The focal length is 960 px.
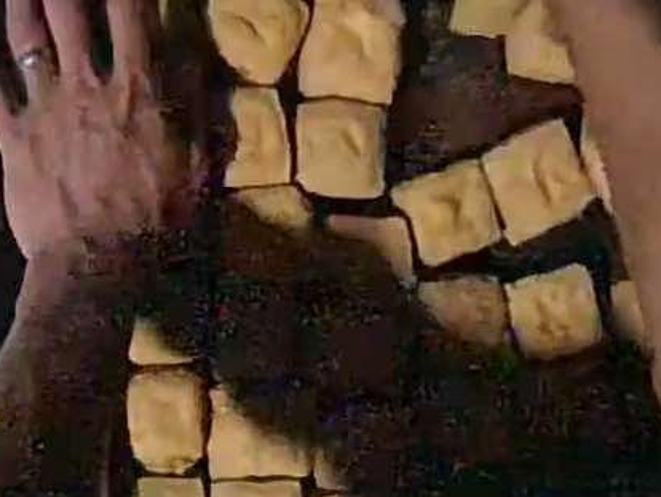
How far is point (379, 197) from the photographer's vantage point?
0.528 metres

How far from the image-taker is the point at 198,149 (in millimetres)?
497

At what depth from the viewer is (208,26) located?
0.508 metres

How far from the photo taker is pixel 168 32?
1.630 ft

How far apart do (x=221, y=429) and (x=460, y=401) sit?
13.2 cm

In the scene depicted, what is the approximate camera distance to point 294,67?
518mm

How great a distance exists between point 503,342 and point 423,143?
0.121 m

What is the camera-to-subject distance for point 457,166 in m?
0.539

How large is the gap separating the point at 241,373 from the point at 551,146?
0.209 m

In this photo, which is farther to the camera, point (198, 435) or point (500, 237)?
point (500, 237)

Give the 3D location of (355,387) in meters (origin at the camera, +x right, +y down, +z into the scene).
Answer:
(0.013, 0.076, 0.522)

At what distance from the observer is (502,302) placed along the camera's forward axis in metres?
0.536

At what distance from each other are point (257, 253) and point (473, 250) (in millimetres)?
119

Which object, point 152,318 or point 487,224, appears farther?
point 487,224

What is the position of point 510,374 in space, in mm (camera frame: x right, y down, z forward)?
(97, 69, 533)

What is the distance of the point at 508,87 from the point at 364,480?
0.235 m

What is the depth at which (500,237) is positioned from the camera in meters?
0.542

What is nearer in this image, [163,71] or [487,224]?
[163,71]

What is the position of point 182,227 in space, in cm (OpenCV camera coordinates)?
(-7.6, -1.0, 49.4)

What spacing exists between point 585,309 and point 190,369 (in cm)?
21.5

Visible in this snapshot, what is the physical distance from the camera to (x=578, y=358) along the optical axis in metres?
0.532
